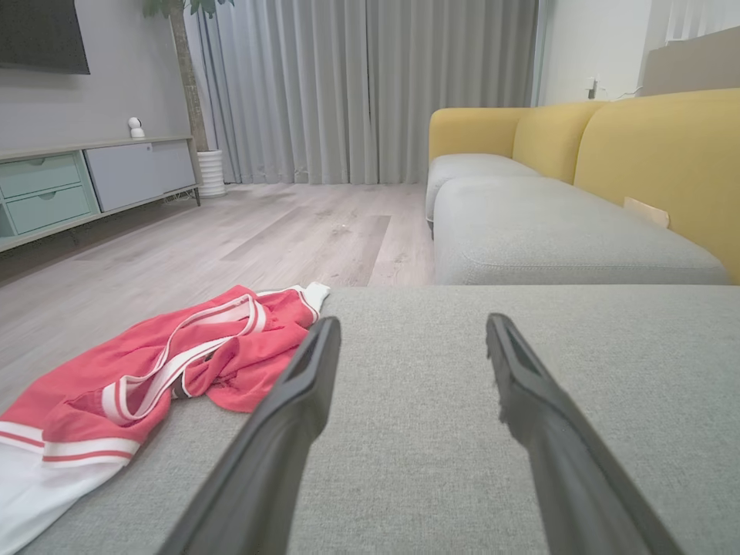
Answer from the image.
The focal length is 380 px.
farther one between the spot at (x=275, y=228) and the spot at (x=52, y=313) = spot at (x=275, y=228)
spatial distance the spot at (x=407, y=69) to the spot at (x=373, y=54) (meters) = 0.34
viewer distance to the spot at (x=407, y=69) (meters) = 3.55
the spot at (x=476, y=377) distance from lens (meters) = 0.32
